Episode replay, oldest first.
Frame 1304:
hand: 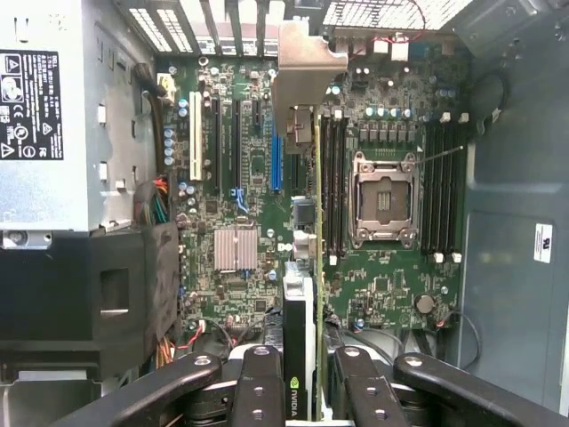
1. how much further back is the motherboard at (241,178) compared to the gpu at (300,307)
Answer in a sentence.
The motherboard at (241,178) is farther from the camera than the gpu at (300,307) by 9.5 inches.
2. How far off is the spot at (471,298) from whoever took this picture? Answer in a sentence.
Seen from the camera, the spot at (471,298) lies at a depth of 14.6 inches.
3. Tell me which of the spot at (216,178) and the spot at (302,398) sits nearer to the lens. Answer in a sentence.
Comparing how far the spot at (216,178) and the spot at (302,398) are from the camera, the nearer is the spot at (302,398).
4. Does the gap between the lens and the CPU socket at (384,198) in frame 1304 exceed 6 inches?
Yes
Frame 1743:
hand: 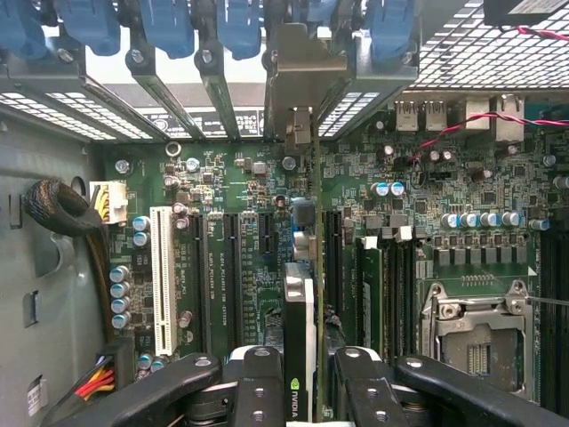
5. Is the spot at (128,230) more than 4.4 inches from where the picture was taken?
Yes
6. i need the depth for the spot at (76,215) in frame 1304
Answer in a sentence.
Measured from the camera, the spot at (76,215) in frame 1304 is 8.5 inches away.
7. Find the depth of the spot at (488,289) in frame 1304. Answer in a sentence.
The camera sees the spot at (488,289) in frame 1304 at a depth of 13.5 inches.
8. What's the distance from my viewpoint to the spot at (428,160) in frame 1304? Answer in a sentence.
The distance between the lens and the spot at (428,160) in frame 1304 is 14.7 inches.
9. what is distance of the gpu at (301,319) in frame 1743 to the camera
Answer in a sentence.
Relative to the camera, the gpu at (301,319) in frame 1743 sits at a depth of 4.9 inches.
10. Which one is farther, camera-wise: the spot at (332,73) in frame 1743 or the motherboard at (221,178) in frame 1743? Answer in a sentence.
Looking at the spot at (332,73) in frame 1743 and the motherboard at (221,178) in frame 1743, the one further back is the motherboard at (221,178) in frame 1743.
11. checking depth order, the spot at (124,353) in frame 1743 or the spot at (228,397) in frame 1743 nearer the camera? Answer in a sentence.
Looking at the spot at (124,353) in frame 1743 and the spot at (228,397) in frame 1743, what sits nearer the lens is the spot at (228,397) in frame 1743.
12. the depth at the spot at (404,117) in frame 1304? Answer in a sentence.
The range from the camera to the spot at (404,117) in frame 1304 is 14.4 inches.
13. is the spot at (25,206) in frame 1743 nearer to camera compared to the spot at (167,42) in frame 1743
No
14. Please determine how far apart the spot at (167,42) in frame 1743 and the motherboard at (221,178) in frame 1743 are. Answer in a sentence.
Taking depth into account, the spot at (167,42) in frame 1743 and the motherboard at (221,178) in frame 1743 are 4.8 inches apart.
